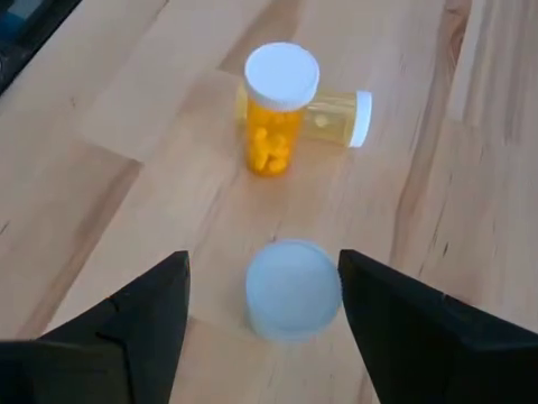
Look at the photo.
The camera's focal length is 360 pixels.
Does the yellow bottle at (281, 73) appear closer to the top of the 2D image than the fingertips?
yes
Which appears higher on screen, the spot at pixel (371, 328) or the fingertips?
the fingertips
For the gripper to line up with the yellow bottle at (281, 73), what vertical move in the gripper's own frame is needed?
up 0.053m
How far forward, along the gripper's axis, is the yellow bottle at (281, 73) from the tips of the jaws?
~0.038m
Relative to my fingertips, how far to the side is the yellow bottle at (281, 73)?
right 0.006m
